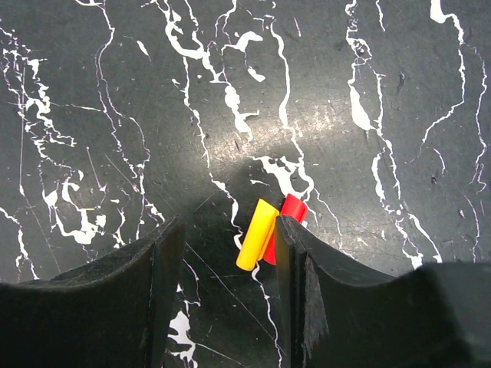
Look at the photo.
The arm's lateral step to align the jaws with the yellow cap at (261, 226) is 1.7 cm to the right.
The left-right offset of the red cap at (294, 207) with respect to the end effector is 3.6 cm to the right.
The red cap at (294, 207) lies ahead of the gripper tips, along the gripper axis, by 1.9 cm.
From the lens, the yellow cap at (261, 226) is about 17.4 cm away.
